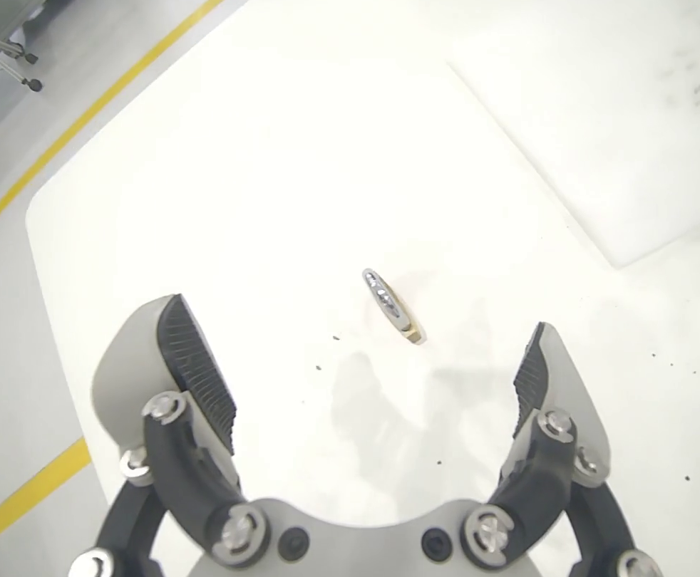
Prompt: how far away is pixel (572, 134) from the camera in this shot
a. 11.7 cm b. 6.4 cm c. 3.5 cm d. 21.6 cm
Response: d

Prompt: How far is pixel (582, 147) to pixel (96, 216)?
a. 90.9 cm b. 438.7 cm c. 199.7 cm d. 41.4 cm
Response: d

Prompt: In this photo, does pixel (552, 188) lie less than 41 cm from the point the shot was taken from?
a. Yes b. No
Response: a

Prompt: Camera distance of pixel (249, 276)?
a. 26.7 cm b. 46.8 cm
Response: a

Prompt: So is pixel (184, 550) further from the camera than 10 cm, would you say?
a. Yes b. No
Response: a

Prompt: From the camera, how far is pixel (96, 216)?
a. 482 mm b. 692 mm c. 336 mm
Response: c

